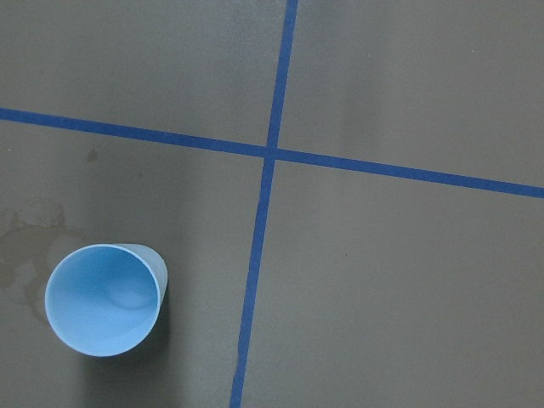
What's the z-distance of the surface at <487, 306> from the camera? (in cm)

38.1 centimetres, roughly.

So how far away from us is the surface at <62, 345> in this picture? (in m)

That's 0.351 metres.

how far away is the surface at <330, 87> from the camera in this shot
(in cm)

Estimated at 36.4 centimetres.

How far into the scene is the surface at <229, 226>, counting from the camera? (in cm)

The depth is 35.9 centimetres.

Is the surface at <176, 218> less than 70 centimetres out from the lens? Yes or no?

Yes

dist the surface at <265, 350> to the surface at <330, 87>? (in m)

Roughly 0.251 metres.

